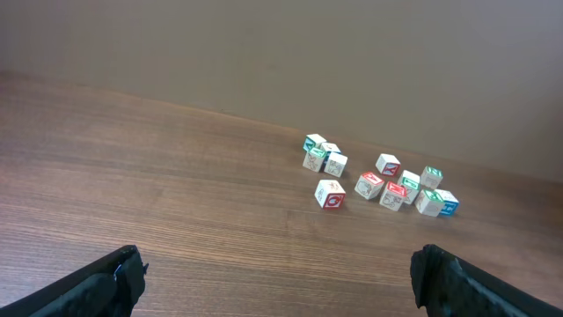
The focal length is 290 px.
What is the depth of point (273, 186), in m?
0.436
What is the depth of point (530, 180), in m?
0.725
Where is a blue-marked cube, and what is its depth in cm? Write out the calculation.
Location: (452, 202)
Edge pixels: (445, 190), (451, 215)
Size in pixels = sqrt((451 - 445)^2 + (215 - 190)^2) = 26 px
Real size ≈ 4.2 cm
Distance from the camera = focal length * real size / size in pixels = 290 * 4.2 / 26 = 46.8 cm
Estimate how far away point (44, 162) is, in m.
0.360
